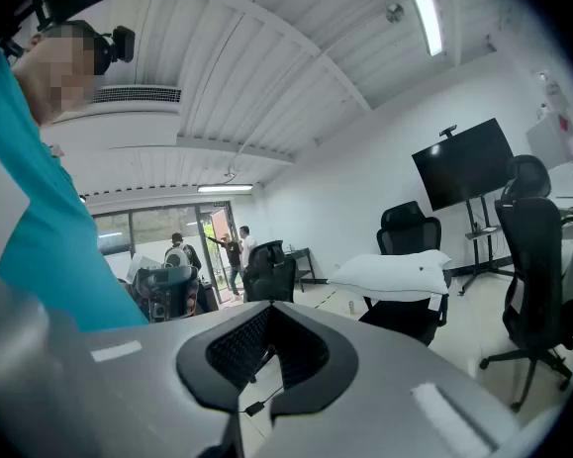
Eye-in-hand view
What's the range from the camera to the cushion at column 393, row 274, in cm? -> 68.8 centimetres
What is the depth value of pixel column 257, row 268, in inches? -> 37.5 inches
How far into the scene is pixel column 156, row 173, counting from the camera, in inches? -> 81.5 inches
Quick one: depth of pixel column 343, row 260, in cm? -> 264.7 centimetres
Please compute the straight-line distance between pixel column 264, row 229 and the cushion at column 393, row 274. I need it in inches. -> 140.1 inches
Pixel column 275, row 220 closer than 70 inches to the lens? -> no
